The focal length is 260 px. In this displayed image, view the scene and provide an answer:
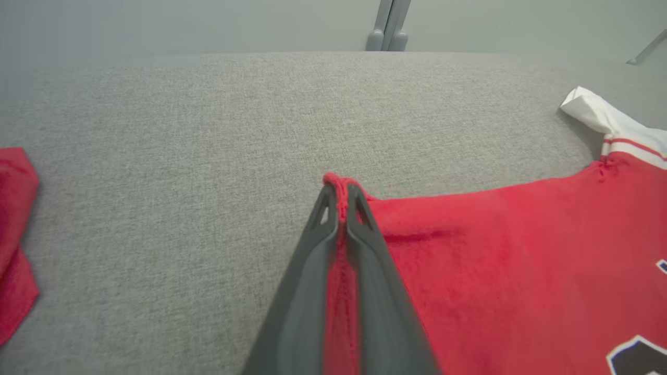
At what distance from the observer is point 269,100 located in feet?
0.65

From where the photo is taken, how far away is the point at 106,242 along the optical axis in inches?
4.82

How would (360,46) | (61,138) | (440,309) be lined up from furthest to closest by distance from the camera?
(360,46) → (61,138) → (440,309)

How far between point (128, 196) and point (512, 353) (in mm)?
210

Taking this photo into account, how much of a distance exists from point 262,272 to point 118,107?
0.17m

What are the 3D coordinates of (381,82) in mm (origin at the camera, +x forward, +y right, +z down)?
(238, 45, -92)

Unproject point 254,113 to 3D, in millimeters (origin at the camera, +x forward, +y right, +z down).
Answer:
(189, -59, -50)

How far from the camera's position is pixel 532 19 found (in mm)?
676

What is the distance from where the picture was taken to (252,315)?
112 mm

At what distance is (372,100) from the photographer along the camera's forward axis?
21.6 cm

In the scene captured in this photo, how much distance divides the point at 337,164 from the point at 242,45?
1.712ft

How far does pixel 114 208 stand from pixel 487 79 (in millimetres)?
343

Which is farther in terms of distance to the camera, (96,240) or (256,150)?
(256,150)

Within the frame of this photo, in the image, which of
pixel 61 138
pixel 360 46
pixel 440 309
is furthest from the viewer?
pixel 360 46

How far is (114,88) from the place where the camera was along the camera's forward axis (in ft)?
0.63

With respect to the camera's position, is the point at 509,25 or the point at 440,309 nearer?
the point at 440,309

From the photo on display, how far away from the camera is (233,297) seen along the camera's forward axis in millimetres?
116

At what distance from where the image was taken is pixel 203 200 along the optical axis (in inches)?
5.57

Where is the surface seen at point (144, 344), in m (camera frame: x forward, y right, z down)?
(0.101, -0.078, 0.068)

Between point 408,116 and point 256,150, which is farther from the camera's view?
point 408,116

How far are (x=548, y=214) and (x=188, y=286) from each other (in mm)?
216

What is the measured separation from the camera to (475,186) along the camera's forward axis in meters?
0.17

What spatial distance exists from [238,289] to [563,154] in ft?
0.86
